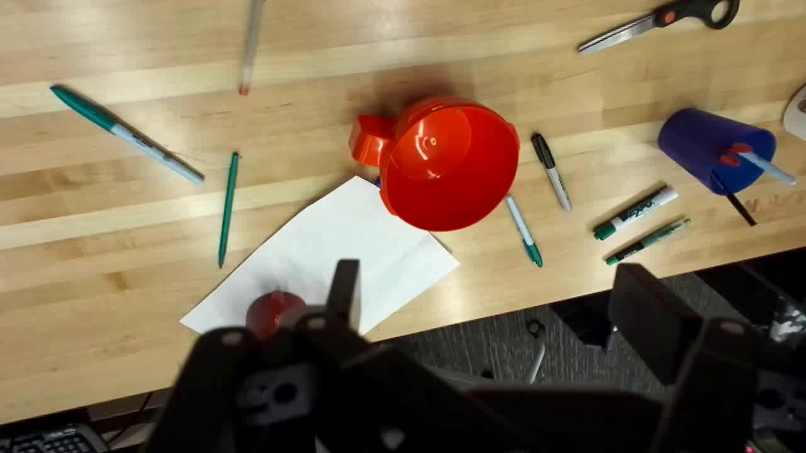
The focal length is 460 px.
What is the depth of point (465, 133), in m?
0.513
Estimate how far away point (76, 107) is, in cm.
40.4
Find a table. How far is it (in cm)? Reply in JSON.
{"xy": [126, 326], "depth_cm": 55.0}
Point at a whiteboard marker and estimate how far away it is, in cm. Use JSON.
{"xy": [636, 212], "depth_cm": 63.3}
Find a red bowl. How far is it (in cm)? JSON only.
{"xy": [449, 164], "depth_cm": 53.3}
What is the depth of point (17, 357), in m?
0.538
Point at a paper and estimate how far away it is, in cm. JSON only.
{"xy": [352, 226], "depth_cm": 54.2}
